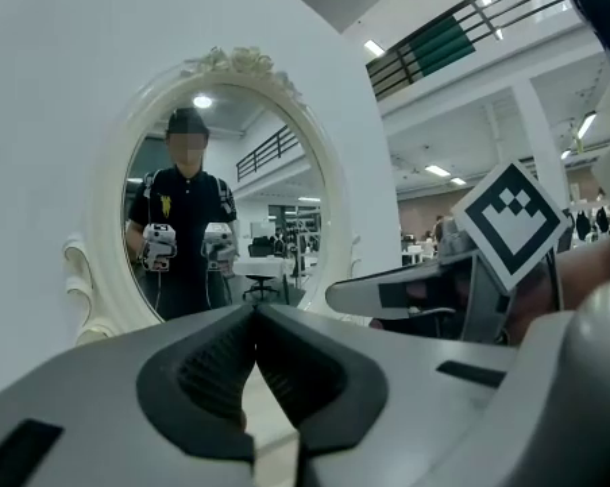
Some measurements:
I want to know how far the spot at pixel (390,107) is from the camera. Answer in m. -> About 2.180 m.
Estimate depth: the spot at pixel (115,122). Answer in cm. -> About 19.6 cm.
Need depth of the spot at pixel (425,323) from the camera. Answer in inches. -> About 6.1 in.
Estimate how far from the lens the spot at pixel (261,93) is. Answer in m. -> About 0.391 m.
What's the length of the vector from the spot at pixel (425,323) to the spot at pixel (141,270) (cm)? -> About 38.3 cm.
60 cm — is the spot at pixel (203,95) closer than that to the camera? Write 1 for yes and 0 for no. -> 1
